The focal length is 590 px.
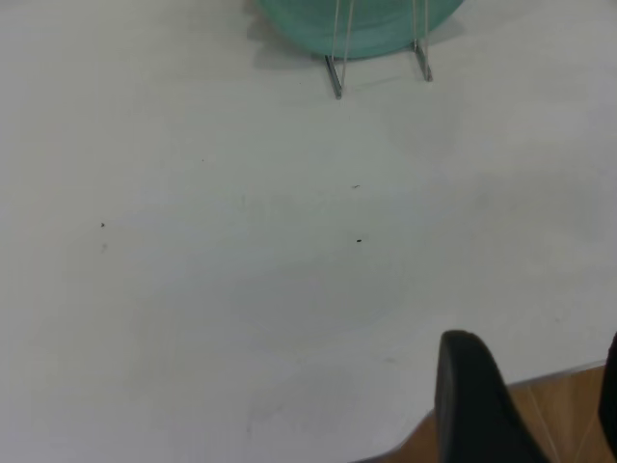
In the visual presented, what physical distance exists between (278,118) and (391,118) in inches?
4.04

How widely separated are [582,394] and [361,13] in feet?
1.19

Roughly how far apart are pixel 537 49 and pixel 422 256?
0.795 ft

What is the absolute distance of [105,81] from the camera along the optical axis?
0.57 metres

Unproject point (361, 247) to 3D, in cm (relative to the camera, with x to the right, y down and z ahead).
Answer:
(3.7, 0.7, 47.3)

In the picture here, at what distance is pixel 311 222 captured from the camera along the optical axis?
48.6cm

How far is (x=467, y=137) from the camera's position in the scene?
0.51 metres

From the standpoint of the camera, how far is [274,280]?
1.523 feet

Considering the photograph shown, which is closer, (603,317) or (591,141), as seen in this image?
(603,317)

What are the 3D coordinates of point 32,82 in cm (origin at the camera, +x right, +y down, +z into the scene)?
(-27.3, -15.1, 57.6)

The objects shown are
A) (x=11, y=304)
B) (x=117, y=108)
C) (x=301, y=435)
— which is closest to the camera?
(x=301, y=435)

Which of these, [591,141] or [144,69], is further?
[144,69]

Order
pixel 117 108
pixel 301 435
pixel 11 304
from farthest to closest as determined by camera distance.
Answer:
1. pixel 117 108
2. pixel 11 304
3. pixel 301 435

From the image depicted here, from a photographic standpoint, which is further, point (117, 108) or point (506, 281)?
point (117, 108)

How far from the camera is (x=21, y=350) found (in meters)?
0.45

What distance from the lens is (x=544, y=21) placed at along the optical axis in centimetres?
57.0

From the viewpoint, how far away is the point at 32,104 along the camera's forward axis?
56.3 centimetres

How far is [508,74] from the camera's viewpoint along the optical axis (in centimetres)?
54.3

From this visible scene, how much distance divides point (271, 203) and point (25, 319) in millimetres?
212

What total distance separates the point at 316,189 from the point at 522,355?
207 millimetres

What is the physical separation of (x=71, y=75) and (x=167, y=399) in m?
0.34

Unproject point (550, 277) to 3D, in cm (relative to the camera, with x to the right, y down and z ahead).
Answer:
(17.9, 2.9, 45.1)

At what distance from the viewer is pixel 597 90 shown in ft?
1.74
